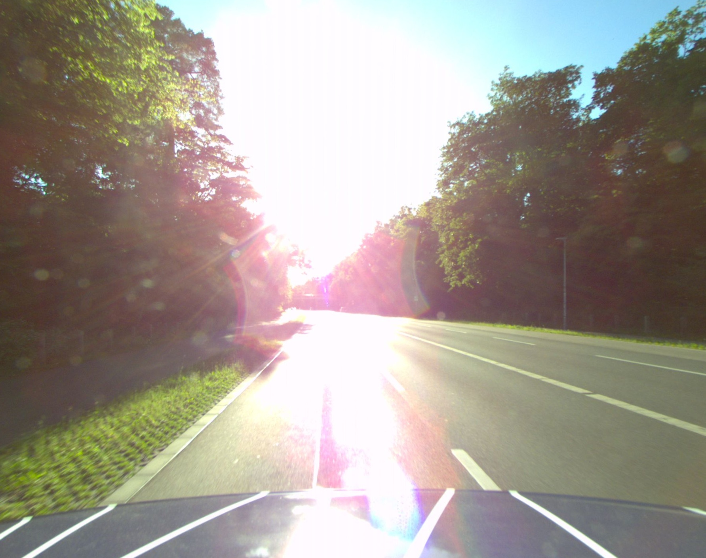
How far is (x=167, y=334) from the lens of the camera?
55.4 ft

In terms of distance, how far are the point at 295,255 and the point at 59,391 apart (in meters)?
50.2

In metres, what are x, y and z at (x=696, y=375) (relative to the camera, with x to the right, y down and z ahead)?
(7.04, 2.03, 7.82)

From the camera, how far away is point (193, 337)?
19.5 metres

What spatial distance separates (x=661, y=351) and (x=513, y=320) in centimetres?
2055

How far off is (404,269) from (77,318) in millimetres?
49734

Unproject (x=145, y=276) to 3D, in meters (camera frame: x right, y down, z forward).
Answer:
(-8.50, -0.07, 14.18)

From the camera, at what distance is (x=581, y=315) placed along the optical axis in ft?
79.5

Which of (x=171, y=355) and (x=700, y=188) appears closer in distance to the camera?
(x=171, y=355)

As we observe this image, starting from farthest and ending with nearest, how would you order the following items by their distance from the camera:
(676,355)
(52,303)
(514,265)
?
(514,265) > (52,303) > (676,355)

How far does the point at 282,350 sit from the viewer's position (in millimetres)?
14223

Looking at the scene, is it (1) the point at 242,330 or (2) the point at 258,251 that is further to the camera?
(2) the point at 258,251

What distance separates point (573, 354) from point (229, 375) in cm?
989

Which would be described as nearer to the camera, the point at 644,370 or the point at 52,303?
the point at 644,370

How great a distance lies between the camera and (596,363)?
30.6 feet

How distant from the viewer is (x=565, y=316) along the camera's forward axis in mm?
25153

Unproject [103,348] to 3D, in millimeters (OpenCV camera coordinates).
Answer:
(-9620, 2663, 13001)

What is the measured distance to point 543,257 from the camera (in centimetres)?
2835

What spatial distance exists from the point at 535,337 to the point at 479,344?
384cm

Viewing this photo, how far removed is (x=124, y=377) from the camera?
8439 mm

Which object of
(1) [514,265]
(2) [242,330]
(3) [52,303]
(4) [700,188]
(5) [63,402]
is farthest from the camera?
(1) [514,265]

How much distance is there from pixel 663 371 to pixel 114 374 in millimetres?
13000

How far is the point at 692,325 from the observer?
1626cm
